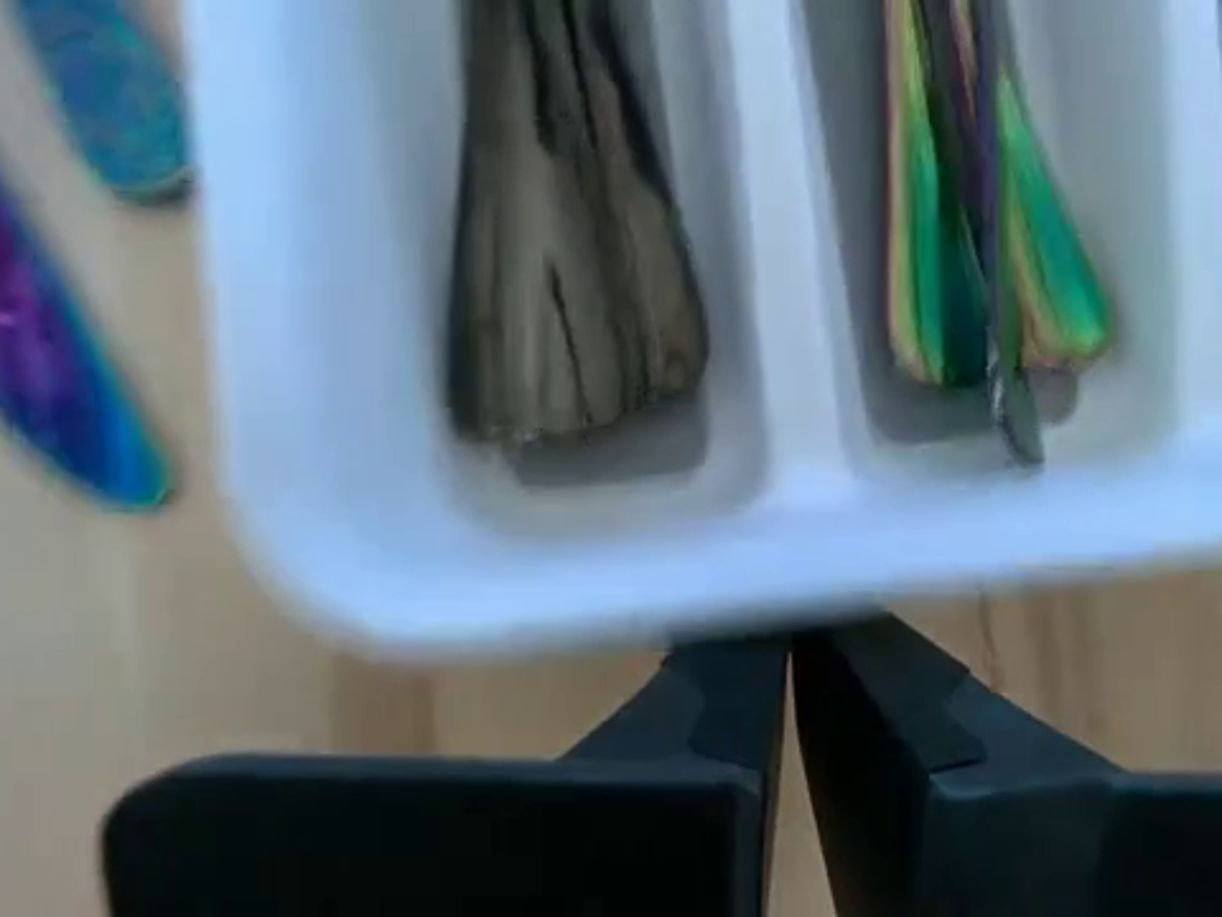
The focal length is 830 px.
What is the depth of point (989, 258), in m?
0.121
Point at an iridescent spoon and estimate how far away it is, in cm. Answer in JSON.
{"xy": [90, 39], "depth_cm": 13.0}
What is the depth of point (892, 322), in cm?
12.2
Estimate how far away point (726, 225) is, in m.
0.124
